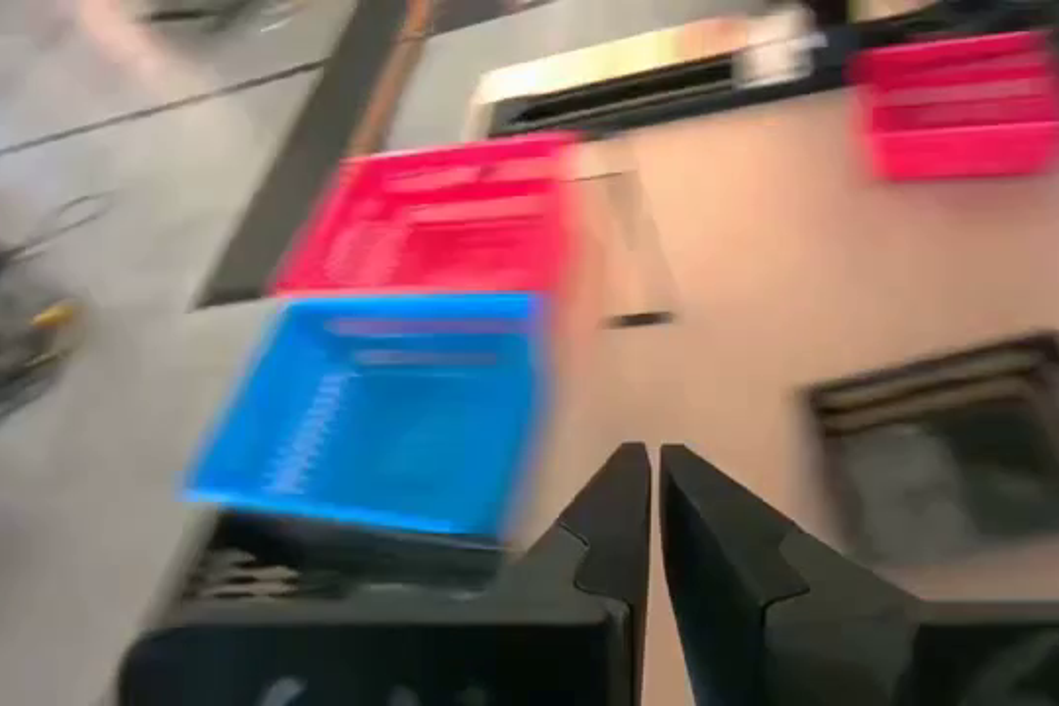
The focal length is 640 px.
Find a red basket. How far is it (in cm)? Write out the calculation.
Location: (967, 106)
Edge pixels: (957, 41), (972, 175)
Span in the image = √((972 - 957)² + (175 - 41)²) = 135 px
Physical span ≈ 11.1 cm
Distance = focal length × physical span / span in the image = 640 × 11.1 / 135 = 52.6 cm
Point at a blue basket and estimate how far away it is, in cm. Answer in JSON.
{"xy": [375, 432], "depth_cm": 35.2}
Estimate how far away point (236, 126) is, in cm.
301.3
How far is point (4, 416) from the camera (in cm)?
230.4
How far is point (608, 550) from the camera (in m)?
0.068
